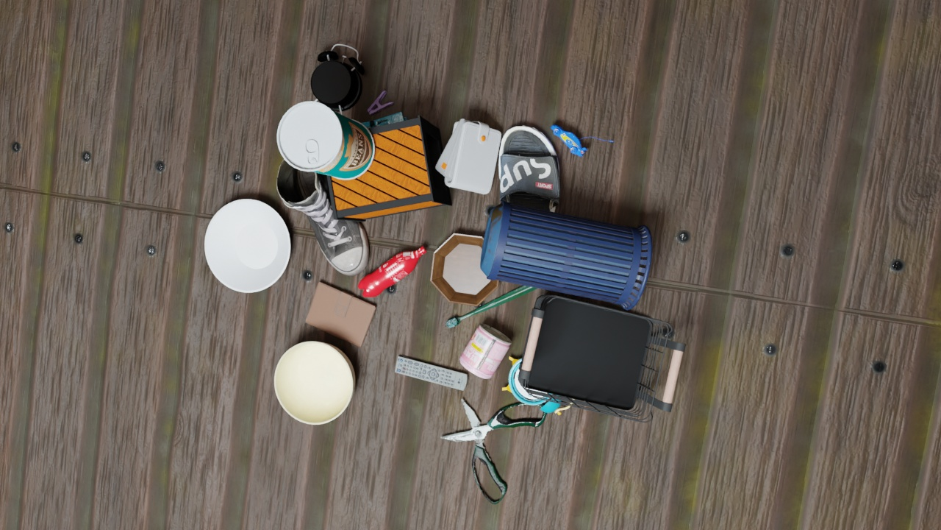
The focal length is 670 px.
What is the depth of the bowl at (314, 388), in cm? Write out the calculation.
Endpoints: (314, 340), (314, 425)
Physical size ≈ 15.6 cm
Apparent size = 425 - 340 = 85 px
Depth = focal length · physical size / apparent size = 670 · 15.6 / 85 = 123.0 cm
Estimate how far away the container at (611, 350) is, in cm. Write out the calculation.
Endpoints: (526, 337), (679, 373)
Physical size ≈ 25.3 cm
Apparent size = √((679 - 526)² + (373 - 337)²) = 157 px
Depth = focal length · physical size / apparent size = 670 · 25.3 / 157 = 108.0 cm
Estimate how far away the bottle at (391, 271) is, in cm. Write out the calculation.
Endpoints: (360, 294), (425, 247)
Physical size ≈ 14.5 cm
Apparent size = √((425 - 360)² + (294 - 247)²) = 80 px
Depth = focal length · physical size / apparent size = 670 · 14.5 / 80 = 121.4 cm
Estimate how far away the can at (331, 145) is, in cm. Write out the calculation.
Endpoints: (276, 140), (374, 140)
Physical size ≈ 15.0 cm
Apparent size = 374 - 276 = 98 px
Depth = focal length · physical size / apparent size = 670 · 15.0 / 98 = 102.6 cm
